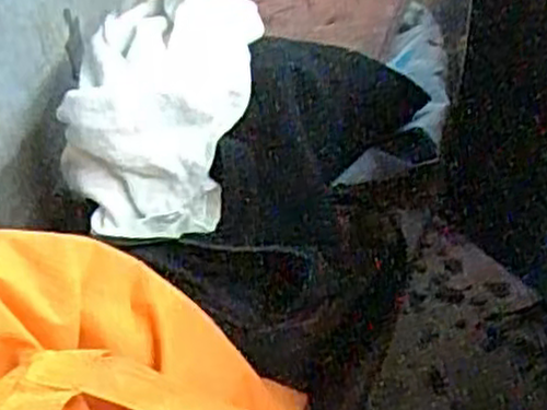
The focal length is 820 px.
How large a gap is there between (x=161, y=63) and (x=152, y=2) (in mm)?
66

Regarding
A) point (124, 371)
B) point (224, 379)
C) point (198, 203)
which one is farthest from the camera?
point (198, 203)

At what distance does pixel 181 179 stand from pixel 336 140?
0.135 meters

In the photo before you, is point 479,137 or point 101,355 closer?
point 101,355

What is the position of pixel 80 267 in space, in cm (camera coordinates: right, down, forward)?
(-11.4, 3.7, 49.6)

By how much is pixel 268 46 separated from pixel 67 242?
26.0 centimetres

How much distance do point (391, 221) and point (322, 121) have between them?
0.330ft

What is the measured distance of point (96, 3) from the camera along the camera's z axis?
810mm

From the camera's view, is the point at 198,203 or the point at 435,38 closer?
the point at 198,203

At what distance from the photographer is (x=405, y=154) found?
0.697m

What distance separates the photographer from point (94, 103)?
64.2cm

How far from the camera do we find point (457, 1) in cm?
88.2

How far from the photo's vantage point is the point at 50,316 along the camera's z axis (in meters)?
0.462

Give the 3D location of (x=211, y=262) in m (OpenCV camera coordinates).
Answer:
(-0.042, 0.040, 0.572)

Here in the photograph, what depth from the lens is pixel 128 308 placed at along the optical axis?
1.602 feet

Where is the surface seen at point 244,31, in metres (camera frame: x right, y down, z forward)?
(-0.023, -0.139, 0.662)

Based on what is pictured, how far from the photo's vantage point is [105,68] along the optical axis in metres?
0.665

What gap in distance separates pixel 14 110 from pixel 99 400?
1.212ft

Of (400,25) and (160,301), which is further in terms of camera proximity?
(400,25)

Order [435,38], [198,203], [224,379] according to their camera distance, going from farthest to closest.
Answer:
[435,38]
[198,203]
[224,379]

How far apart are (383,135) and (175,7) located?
20.2 cm

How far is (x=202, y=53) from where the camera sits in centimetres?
64.8

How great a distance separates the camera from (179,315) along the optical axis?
515 millimetres
